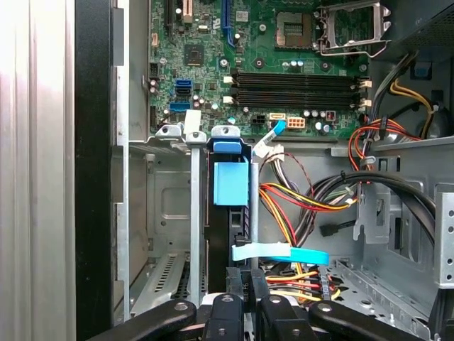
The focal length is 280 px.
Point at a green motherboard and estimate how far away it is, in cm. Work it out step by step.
Location: (268, 38)
Edges: (150, 66), (367, 69)
Size in the image = √((367 − 150)² + (69 − 66)²) = 217 px
Physical size ≈ 24.4 cm
Depth = focal length × physical size / size in the image = 280 × 24.4 / 217 = 31.5 cm
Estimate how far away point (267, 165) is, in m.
0.324
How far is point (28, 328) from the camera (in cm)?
32.6
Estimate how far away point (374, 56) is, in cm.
30.1
